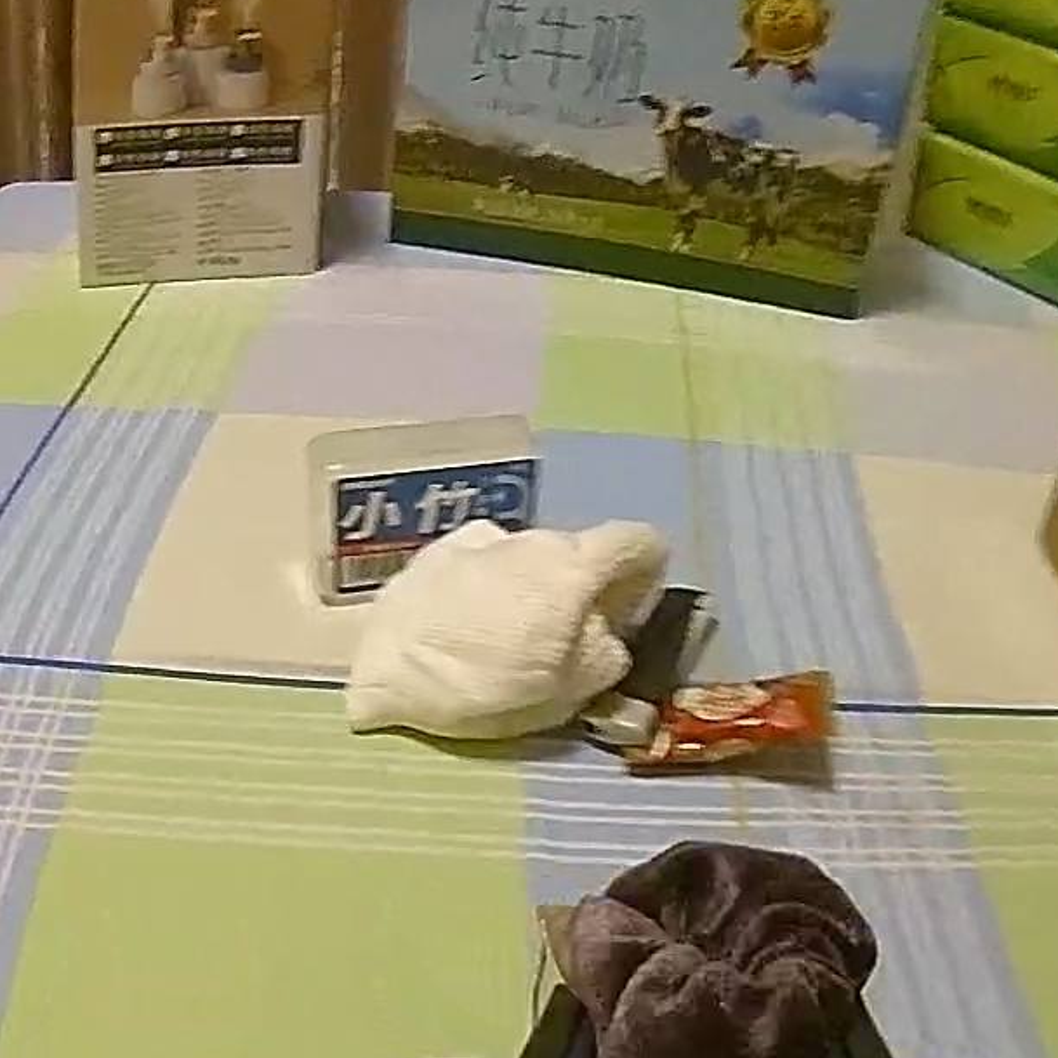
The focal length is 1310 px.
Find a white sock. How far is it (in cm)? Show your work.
Position in the image: (502, 634)
Edge pixels: (506, 530), (506, 740)
Span in pixels = 740 − 530 = 210 px
Real span ≈ 6.9 cm
Depth = focal length × real span / span in pixels = 1310 × 6.9 / 210 = 43.0 cm
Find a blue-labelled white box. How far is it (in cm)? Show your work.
Position in the image: (431, 504)
Edge pixels: (307, 518), (535, 504)
Span in pixels = √((535 − 307)² + (518 − 504)²) = 228 px
Real span ≈ 8.2 cm
Depth = focal length × real span / span in pixels = 1310 × 8.2 / 228 = 47.1 cm
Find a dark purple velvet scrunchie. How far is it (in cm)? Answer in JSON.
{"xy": [727, 987], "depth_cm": 13.7}
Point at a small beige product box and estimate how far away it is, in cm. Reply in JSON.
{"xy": [207, 99], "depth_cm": 57.0}
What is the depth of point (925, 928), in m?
0.398
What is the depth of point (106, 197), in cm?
58.4
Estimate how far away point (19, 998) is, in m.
0.316
